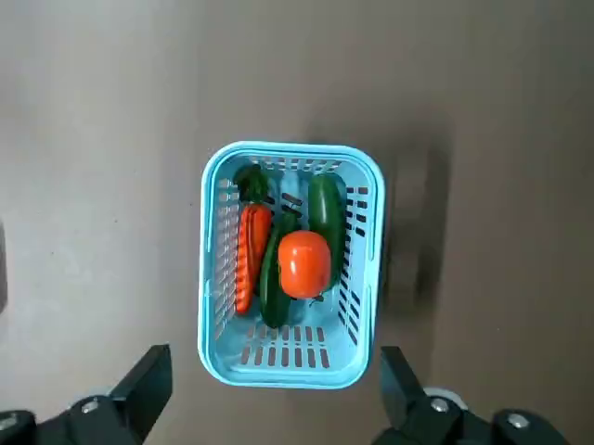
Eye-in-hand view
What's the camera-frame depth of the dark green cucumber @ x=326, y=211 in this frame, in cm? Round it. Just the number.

50

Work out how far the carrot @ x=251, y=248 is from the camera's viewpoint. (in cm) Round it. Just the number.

51

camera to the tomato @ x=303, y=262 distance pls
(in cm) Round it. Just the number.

45

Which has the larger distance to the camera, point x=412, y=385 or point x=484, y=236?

point x=484, y=236

